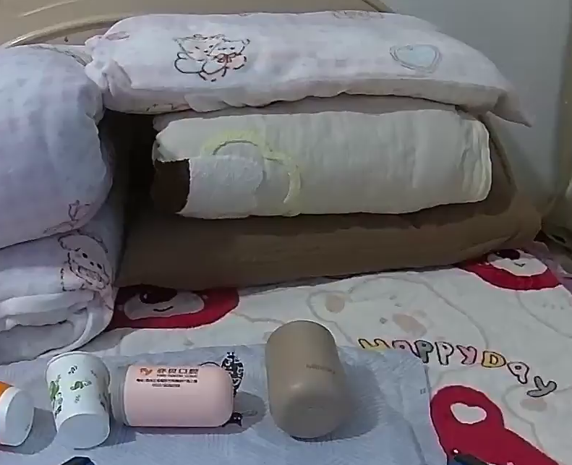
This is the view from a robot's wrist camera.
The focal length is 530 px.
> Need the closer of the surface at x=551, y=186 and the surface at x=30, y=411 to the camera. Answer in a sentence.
That's the surface at x=30, y=411.
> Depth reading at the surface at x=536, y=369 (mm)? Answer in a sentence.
I'd say 618 mm.
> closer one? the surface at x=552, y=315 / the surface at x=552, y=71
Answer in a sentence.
It's the surface at x=552, y=315.
